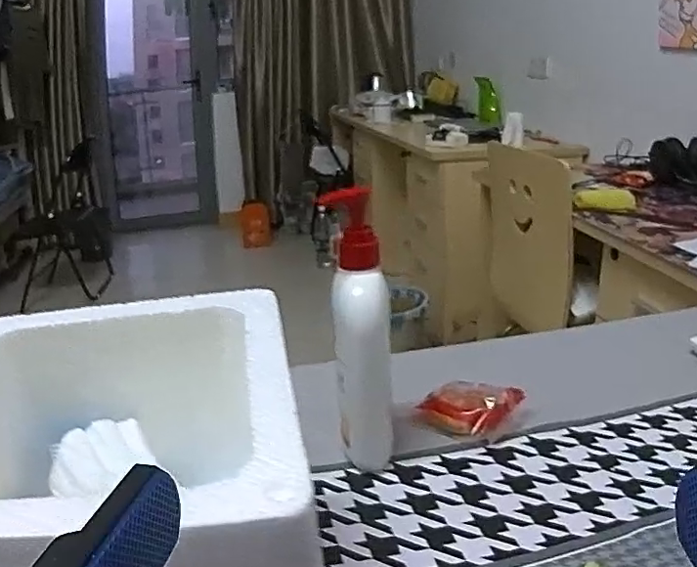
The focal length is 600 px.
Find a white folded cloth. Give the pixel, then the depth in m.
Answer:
(95,454), 0.287 m

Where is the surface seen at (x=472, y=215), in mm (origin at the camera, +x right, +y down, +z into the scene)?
(382, -211, 1831)

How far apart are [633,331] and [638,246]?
1.154 feet

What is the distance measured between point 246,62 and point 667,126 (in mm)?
2678

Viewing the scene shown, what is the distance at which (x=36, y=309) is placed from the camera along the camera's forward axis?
266.2cm

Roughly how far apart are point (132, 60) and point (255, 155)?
3.450 feet

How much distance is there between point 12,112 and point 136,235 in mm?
1198

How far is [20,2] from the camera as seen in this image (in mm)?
2924

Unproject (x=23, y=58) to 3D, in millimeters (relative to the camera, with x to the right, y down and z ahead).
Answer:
(-1872, -1255, 2887)

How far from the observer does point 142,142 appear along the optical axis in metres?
3.707

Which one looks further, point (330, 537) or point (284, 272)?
point (284, 272)

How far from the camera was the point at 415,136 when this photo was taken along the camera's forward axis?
7.098 feet

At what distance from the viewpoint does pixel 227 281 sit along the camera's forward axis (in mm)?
2916

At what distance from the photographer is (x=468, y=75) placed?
2.825 metres

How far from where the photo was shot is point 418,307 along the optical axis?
1844mm

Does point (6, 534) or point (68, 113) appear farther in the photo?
point (68, 113)

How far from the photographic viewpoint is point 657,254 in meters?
0.838

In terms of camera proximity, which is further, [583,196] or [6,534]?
[583,196]
